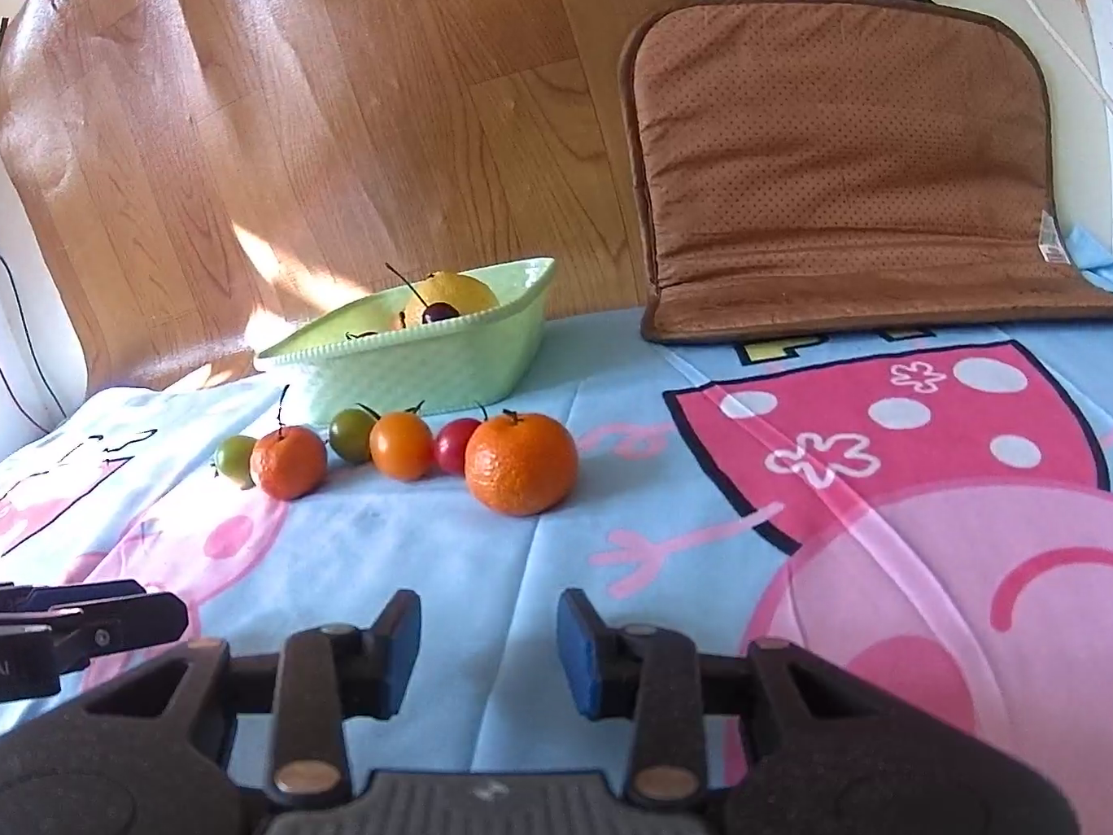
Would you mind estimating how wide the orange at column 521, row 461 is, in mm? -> Around 41 mm across.
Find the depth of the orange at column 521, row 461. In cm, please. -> Roughly 21.3 cm from the viewpoint.
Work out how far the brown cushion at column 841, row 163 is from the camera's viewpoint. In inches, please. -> It's 14.3 in away.
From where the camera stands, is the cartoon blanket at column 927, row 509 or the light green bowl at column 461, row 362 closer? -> That's the cartoon blanket.
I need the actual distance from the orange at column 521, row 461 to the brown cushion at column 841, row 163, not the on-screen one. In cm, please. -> Estimated: 37.4 cm.
